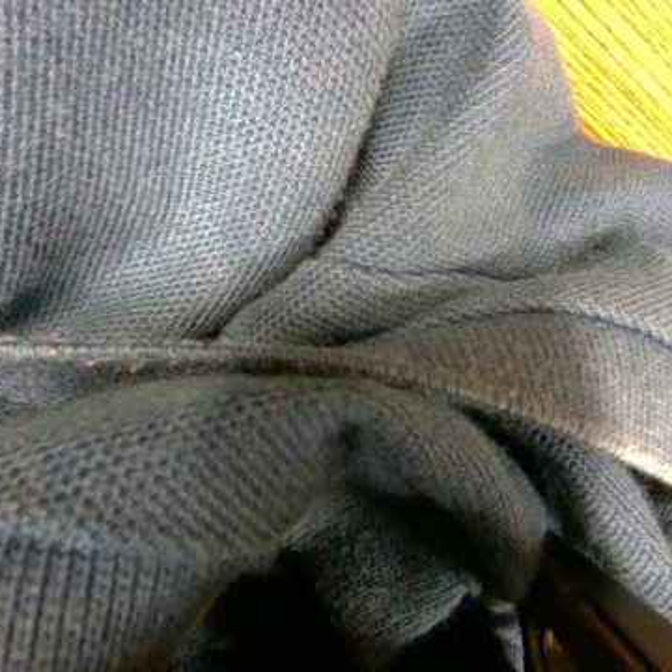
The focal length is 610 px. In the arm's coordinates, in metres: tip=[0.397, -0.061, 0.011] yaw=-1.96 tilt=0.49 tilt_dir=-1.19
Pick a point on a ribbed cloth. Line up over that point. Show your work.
Ribbed cloth: pixel (273, 333)
Going straight down, the gripper lands at: (340, 551)
Offset right in the picture: about -0.009 m
Offset up in the picture: about 0.034 m
Picture right, in the arm's axes = (cos(yaw), sin(yaw)) = (cos(-1.96), sin(-1.96)) = (-0.379, -0.925)
Picture up, in the arm's axes = (-sin(yaw), cos(yaw)) = (0.925, -0.379)
Move = offset right * picture right + offset up * picture up = -0.009 * (-0.379, -0.925) + 0.034 * (0.925, -0.379) = (0.035, -0.005) m
New position = tip + move = (0.397, -0.061) + (0.035, -0.005) = (0.432, -0.066) m
Length of the move = sqrt(0.035^2 + (-0.005)^2) = 0.035 m
Already lined up (within 0.02 m)? 0.035 >= 0.02, so no
